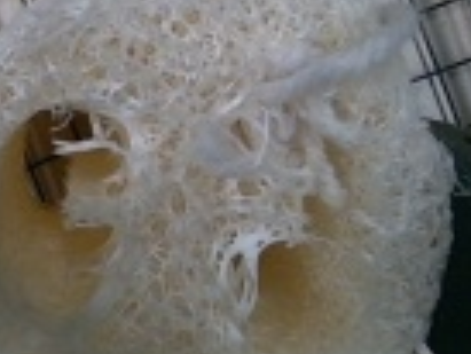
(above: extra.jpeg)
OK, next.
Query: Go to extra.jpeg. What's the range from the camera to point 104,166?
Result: 0.073 metres.
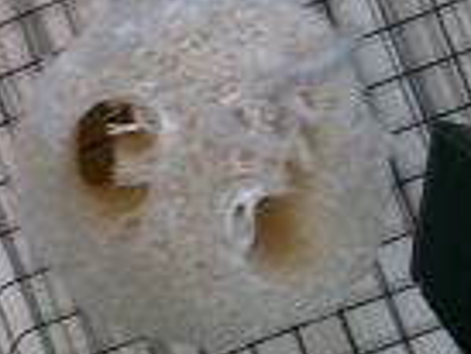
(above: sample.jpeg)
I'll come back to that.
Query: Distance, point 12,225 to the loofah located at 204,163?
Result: 0.097 metres.
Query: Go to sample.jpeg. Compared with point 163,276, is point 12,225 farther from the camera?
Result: Yes.
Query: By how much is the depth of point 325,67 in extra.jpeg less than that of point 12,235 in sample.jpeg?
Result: 0.130 metres.
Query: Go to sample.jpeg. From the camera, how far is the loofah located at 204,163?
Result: 0.121 metres.
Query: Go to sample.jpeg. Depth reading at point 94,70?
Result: 0.115 metres.
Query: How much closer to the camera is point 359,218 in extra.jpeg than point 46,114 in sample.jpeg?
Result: 0.040 metres.
